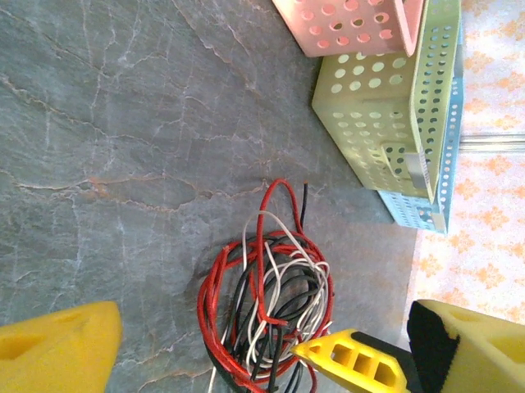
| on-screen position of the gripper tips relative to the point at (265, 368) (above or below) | above |
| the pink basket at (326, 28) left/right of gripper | right |
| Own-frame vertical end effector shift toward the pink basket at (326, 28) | up |
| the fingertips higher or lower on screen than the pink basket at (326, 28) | lower |
